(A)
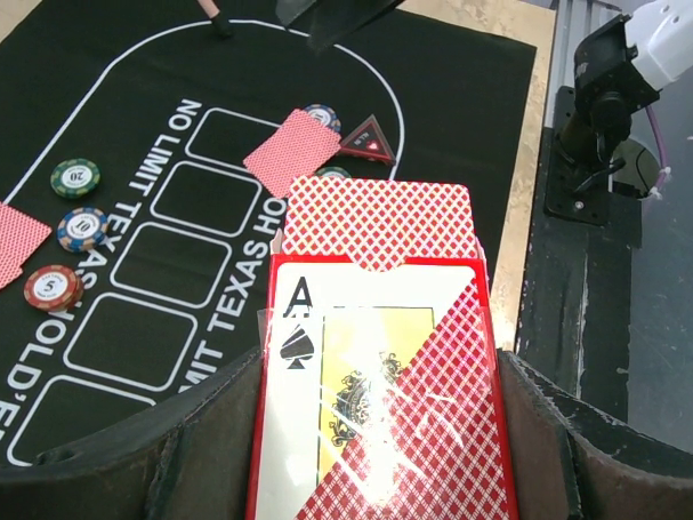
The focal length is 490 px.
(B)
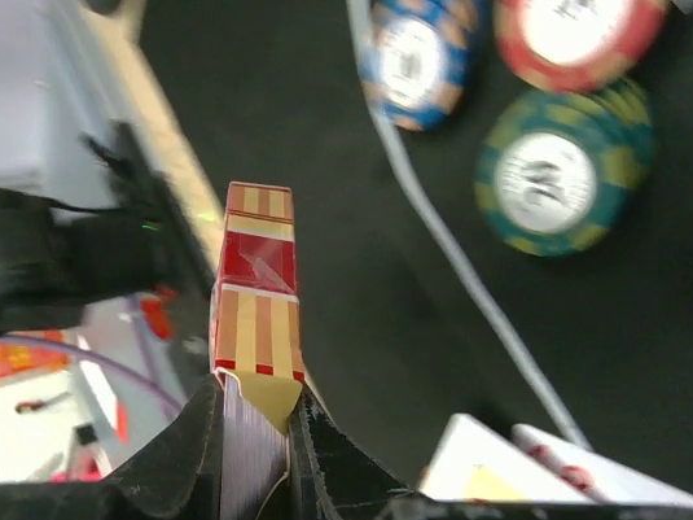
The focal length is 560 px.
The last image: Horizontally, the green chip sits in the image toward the right.
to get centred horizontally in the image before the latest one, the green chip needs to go right.
